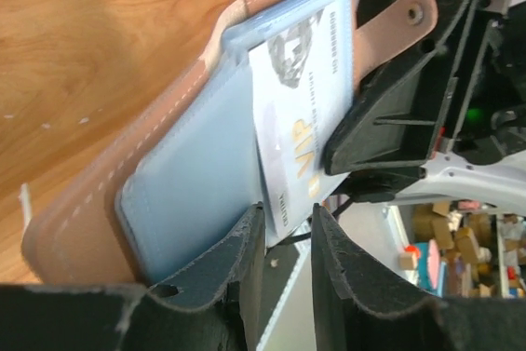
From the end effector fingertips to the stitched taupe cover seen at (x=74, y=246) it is 0.074 metres.
